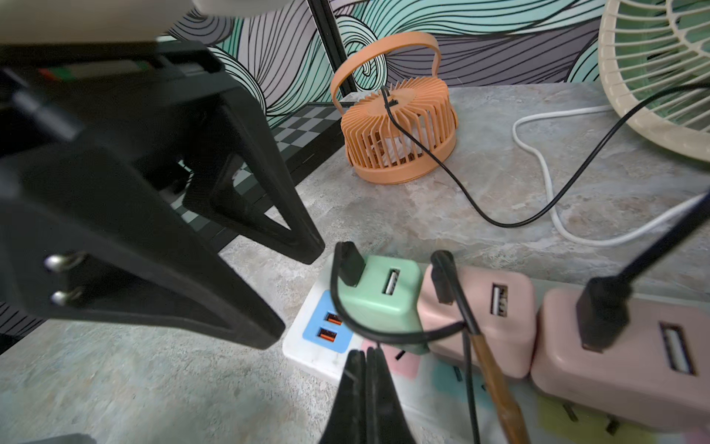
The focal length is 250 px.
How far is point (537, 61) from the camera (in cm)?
35.6
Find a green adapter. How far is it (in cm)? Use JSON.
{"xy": [378, 303], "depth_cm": 10.9}
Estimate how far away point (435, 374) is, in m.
0.123
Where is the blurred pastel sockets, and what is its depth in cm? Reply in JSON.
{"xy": [403, 365], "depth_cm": 13.0}
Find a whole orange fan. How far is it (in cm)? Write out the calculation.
Position in the image: (397, 137)
Edge pixels: (341, 123), (448, 95)
Size in the image = sqrt((448 - 341)^2 + (123 - 95)^2) = 111 px
Physical size: about 12.5 cm
Distance from the camera = focal length * physical size / size in the image = 250 * 12.5 / 111 = 28.2 cm
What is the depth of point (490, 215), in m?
0.224
